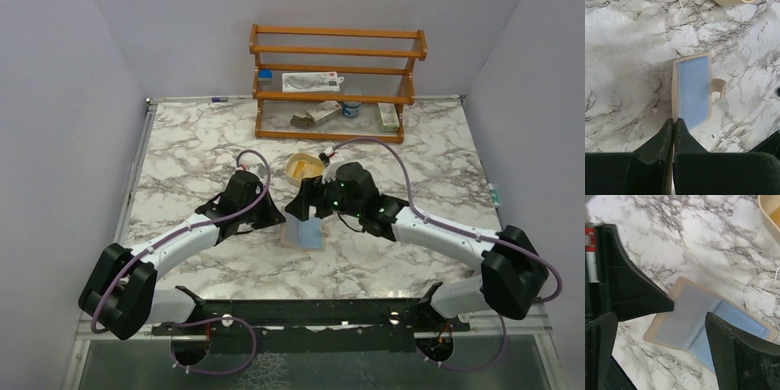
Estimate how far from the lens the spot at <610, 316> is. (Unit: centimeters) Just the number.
13.1
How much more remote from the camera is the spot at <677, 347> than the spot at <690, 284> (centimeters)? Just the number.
3.6
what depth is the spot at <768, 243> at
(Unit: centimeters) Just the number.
25.9
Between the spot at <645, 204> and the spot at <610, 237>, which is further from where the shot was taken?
spot at <645, 204>
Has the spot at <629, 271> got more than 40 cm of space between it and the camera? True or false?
false
